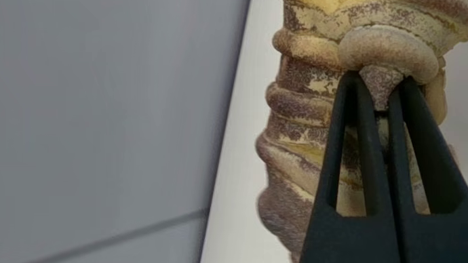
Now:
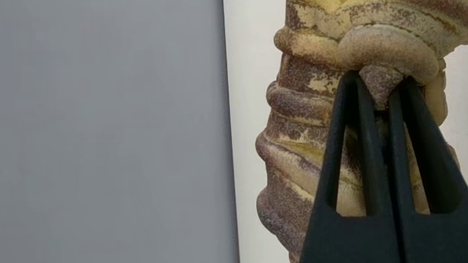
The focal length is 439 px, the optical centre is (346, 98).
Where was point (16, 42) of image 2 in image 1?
out of view
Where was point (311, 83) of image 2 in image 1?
moved
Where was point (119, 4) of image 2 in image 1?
out of view
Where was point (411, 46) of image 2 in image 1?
moved
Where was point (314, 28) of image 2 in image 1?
moved
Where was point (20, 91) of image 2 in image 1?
out of view
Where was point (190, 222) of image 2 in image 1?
out of view
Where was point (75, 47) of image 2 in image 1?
out of view
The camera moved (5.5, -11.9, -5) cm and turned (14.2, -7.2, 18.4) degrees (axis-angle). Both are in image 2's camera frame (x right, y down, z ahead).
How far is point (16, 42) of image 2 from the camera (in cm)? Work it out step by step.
Match in image 1: out of view, so can't triangulate
Depth ≈ 26.7 cm
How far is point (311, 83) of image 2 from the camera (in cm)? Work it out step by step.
Match in image 1: it moved, so can't triangulate
Depth ≈ 12.1 cm
